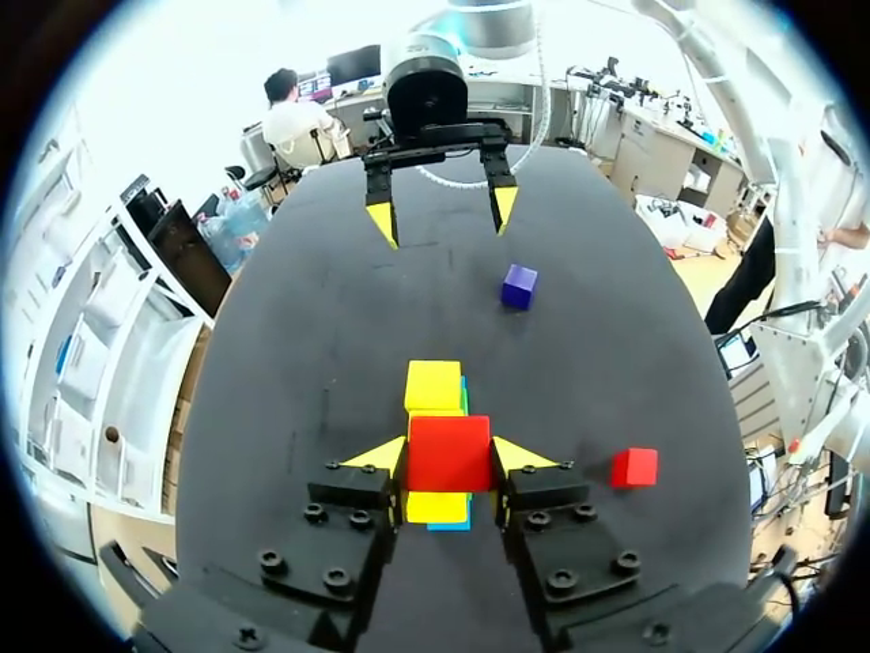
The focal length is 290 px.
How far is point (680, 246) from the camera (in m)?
1.464
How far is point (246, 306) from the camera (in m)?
0.330
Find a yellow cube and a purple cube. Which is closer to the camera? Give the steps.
Yellow cube: pixel (432, 388), depth ≈ 16.1 cm
Purple cube: pixel (518, 289), depth ≈ 28.0 cm
Compare the depths: 16.1 < 28.0
Closer: yellow cube
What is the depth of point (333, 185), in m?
0.495
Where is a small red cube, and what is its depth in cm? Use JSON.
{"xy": [635, 465], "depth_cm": 17.5}
